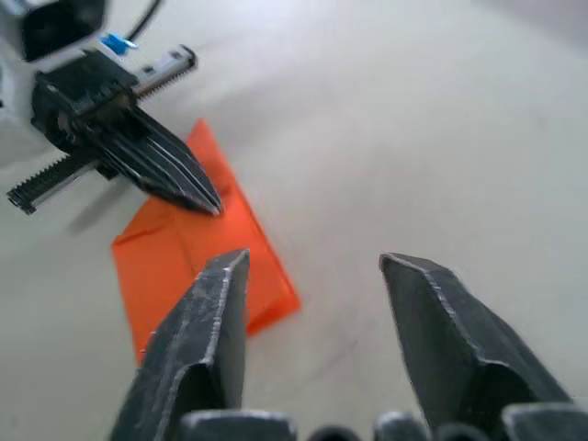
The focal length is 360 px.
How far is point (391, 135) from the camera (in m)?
0.20
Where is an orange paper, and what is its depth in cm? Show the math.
Location: (168, 243)
Edge pixels: (119, 284), (253, 213)
Size in pixels = √((253 - 119)² + (284 - 213)²) = 152 px
Real size ≈ 7.7 cm
Depth = focal length × real size / size in pixels = 360 × 7.7 / 152 = 18.2 cm
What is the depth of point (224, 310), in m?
0.07
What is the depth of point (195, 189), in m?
0.18
